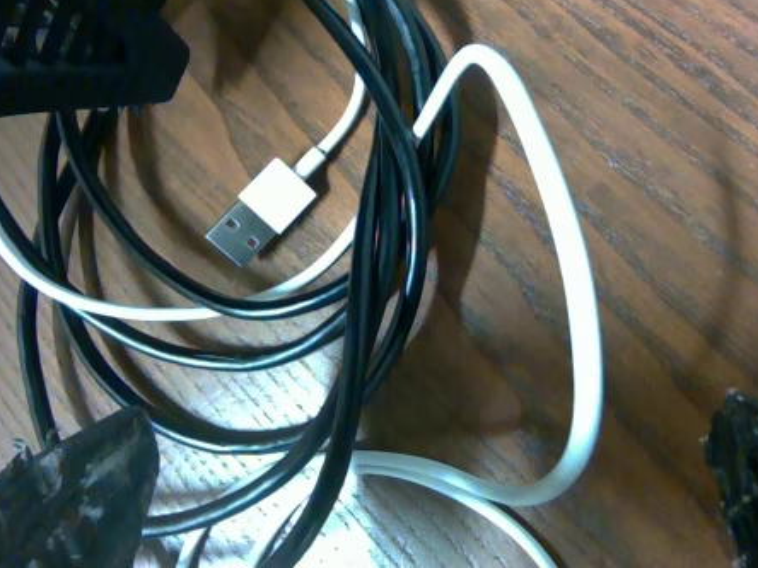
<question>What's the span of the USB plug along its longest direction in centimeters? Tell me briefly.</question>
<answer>Around 2.7 centimeters long.</answer>
